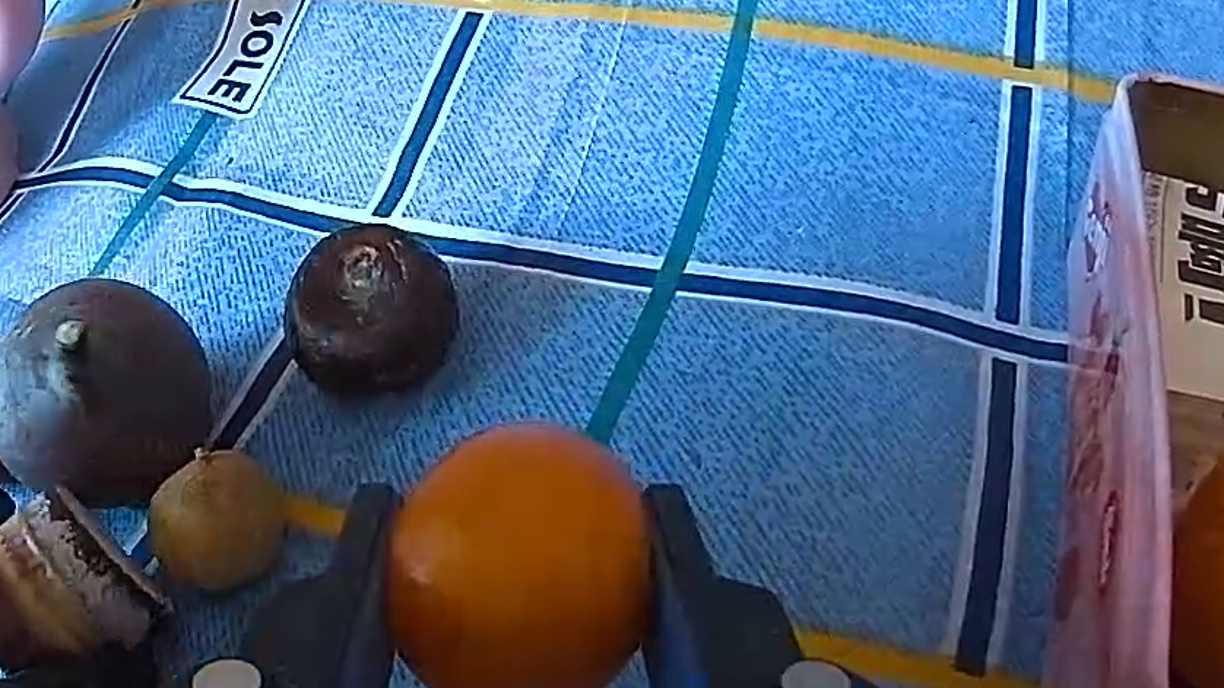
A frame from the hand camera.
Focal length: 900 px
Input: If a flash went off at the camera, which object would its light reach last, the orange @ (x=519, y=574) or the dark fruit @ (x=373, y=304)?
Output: the dark fruit
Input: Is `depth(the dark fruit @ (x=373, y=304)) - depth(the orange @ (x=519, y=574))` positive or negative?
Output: positive
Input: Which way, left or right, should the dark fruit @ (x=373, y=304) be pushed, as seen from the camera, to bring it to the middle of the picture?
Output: right
